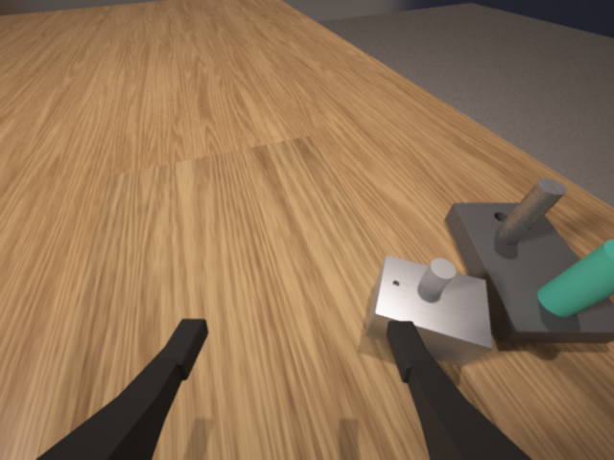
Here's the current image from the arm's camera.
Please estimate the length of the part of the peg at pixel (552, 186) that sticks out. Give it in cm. 5.6
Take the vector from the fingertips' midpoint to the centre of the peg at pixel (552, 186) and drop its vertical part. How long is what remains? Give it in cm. 19.6
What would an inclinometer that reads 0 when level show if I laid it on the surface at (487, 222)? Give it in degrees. 0
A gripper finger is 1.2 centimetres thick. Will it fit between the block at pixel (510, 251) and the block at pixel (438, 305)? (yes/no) Yes
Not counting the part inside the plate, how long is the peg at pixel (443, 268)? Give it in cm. 2.1
